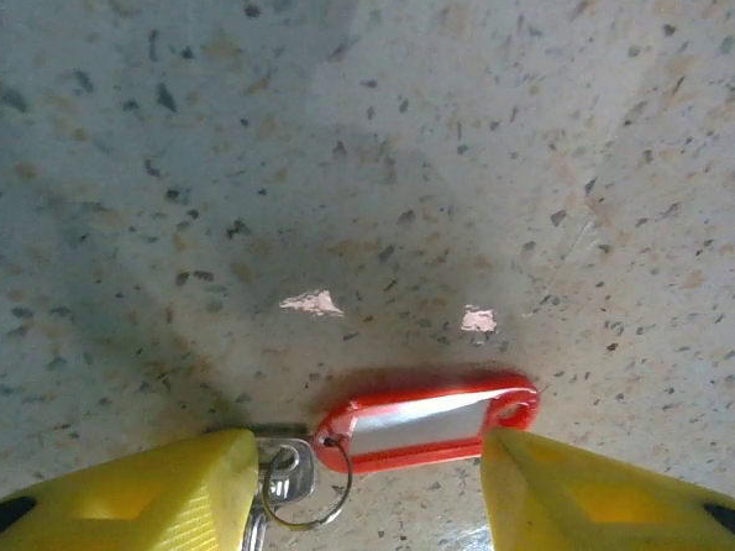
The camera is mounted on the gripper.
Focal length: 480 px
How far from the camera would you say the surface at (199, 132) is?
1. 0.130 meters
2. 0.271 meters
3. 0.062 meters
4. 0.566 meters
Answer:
3
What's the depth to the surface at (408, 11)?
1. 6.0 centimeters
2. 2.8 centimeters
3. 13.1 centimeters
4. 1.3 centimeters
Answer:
1
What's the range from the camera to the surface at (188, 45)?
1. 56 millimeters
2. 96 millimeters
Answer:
1
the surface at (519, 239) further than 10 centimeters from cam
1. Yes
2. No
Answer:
2
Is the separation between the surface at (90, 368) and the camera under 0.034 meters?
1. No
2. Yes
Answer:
1
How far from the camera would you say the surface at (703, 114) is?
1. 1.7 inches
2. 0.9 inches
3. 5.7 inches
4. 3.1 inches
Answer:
4
